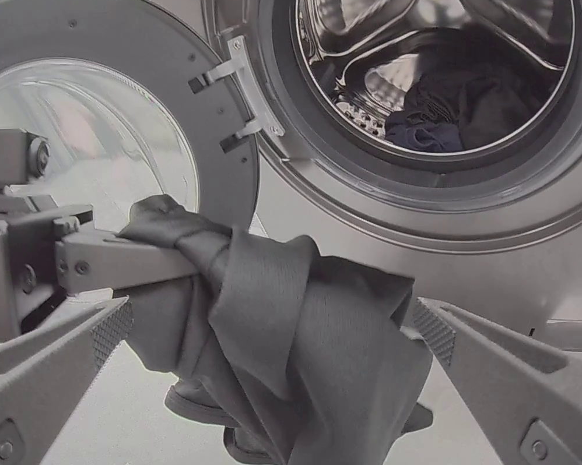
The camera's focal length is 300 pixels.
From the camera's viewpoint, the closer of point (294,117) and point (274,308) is point (274,308).
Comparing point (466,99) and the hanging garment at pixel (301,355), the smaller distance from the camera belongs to the hanging garment at pixel (301,355).
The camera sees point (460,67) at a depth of 361 millimeters.
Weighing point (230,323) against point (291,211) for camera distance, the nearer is point (230,323).
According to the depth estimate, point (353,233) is 417 millimeters from the camera.
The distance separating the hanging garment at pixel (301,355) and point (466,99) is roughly 390 millimeters.
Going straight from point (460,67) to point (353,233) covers 285 millimeters.
